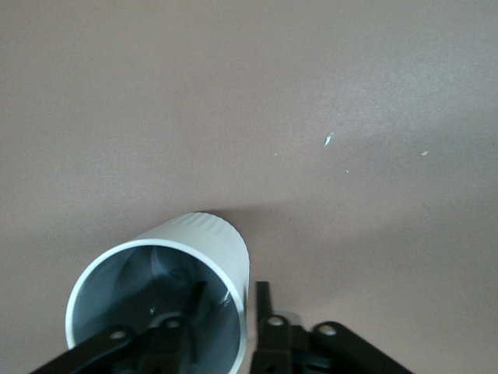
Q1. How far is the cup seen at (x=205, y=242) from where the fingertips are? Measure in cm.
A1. 3.7 cm away.

